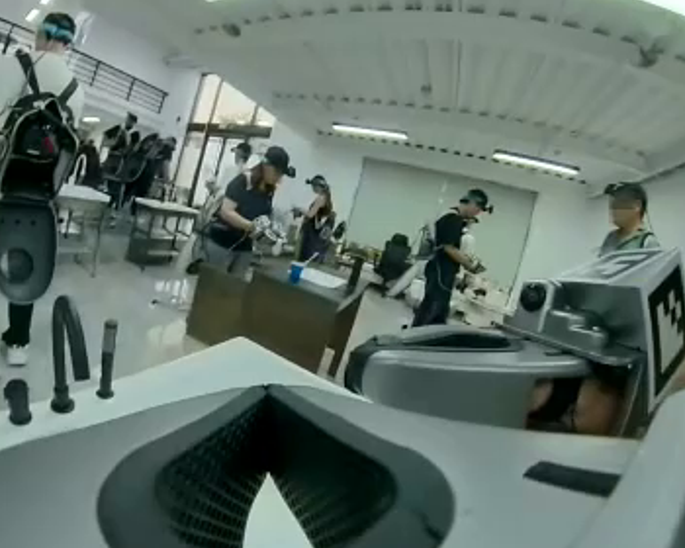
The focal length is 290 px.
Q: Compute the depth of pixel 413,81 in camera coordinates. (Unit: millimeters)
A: 2644 millimeters
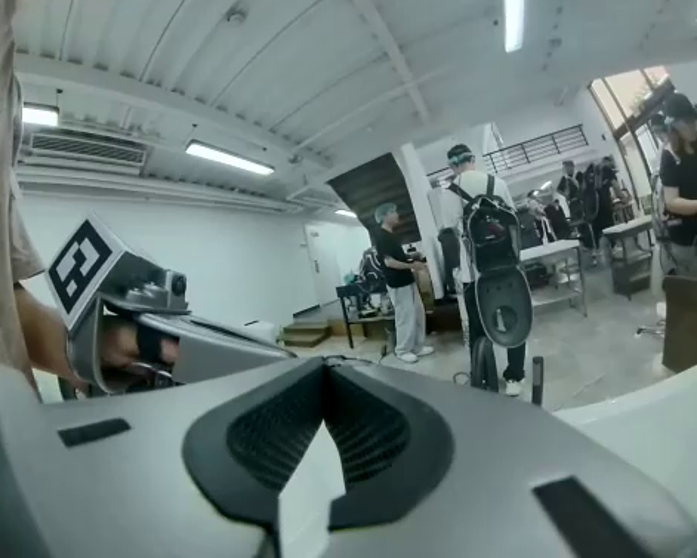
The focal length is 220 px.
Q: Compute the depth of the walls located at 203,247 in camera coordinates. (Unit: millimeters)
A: 2786 millimeters
